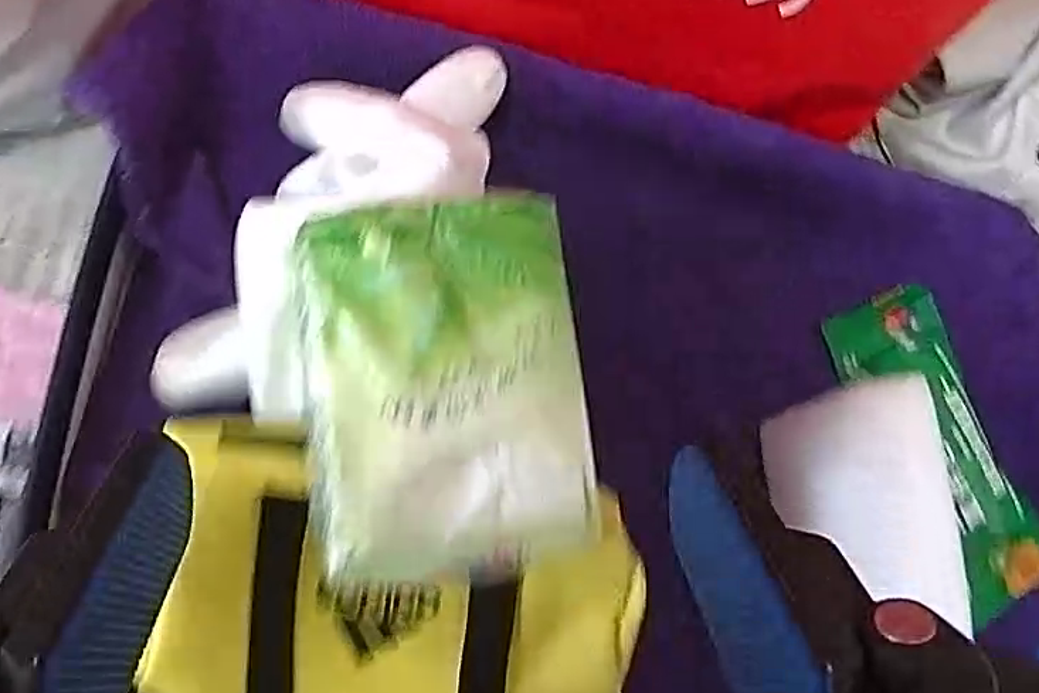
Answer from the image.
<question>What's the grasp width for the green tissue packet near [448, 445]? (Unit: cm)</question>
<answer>5.5 centimetres</answer>
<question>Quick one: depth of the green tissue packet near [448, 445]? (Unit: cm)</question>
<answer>16.2 centimetres</answer>
